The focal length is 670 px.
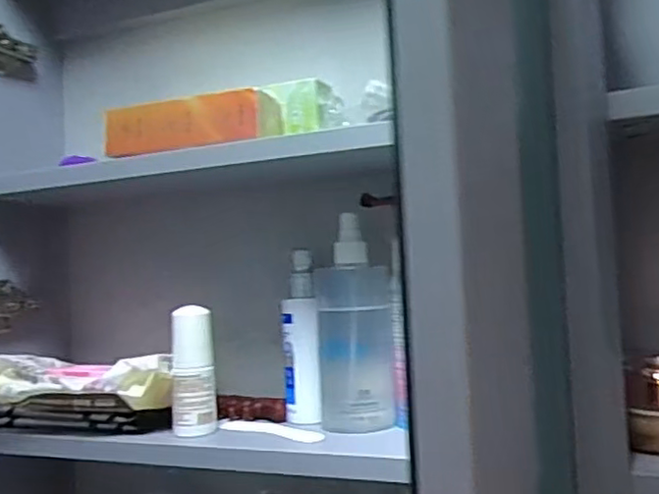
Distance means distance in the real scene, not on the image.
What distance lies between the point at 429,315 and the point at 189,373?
15.97 inches

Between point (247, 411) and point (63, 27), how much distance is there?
1.529ft

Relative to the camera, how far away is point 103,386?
22.25 inches

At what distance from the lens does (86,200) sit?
29.49 inches

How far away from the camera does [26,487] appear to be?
0.690m

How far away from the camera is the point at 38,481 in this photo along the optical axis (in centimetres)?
70.5

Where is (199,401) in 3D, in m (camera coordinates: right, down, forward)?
(-0.108, 0.129, 0.563)

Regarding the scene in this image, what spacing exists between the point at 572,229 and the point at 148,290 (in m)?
0.577

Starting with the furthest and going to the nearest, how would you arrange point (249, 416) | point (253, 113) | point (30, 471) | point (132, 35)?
point (132, 35) → point (30, 471) → point (249, 416) → point (253, 113)

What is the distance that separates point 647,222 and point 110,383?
0.448 metres

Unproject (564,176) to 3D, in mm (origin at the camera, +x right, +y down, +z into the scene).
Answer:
(129, -39, 363)

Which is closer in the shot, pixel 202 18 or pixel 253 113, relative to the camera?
pixel 253 113

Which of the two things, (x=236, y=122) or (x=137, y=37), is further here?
(x=137, y=37)

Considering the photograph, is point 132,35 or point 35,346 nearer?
point 35,346

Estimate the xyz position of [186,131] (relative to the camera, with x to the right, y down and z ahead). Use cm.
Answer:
(-12.0, -9.7, 56.2)

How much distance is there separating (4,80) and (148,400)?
1.212 ft

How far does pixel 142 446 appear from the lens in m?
0.558

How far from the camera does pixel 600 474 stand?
364 millimetres

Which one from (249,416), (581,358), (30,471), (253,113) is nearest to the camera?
(581,358)

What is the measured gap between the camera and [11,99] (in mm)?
703

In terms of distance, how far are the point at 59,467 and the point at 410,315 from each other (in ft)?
2.142

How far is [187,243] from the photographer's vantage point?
803 millimetres

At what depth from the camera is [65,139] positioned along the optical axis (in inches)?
30.48
